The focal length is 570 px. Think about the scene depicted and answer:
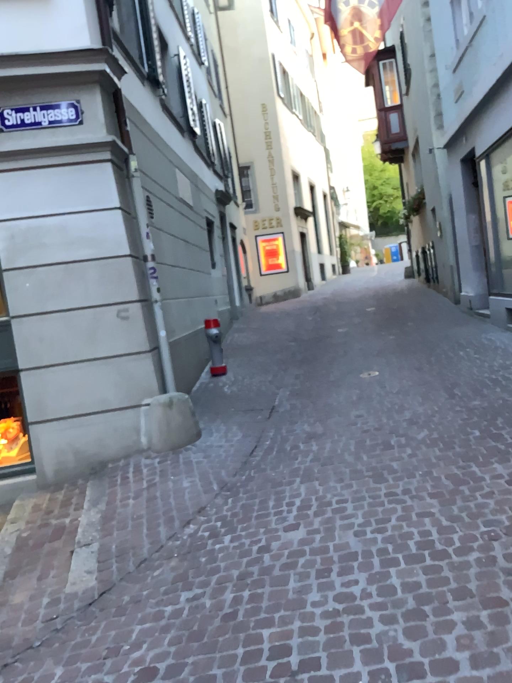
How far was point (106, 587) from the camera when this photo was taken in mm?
3088

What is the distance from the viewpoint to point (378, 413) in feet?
15.9

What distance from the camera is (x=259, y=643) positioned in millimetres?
2258

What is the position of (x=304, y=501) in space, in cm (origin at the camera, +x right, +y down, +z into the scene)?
(30, 102, 350)

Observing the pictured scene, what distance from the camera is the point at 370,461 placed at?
3.87 meters

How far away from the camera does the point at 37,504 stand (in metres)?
4.58

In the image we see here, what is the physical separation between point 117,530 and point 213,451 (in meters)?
1.26

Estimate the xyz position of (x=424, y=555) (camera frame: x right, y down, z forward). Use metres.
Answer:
(0.77, 1.01, 2.62)

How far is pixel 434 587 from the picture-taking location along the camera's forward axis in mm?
2359

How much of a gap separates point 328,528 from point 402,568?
598mm

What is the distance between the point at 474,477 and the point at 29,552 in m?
2.84

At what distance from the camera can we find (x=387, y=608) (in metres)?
2.29

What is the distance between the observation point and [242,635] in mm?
2336

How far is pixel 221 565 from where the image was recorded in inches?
117

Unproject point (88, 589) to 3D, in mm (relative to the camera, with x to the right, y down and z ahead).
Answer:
(-904, 1385, 3115)
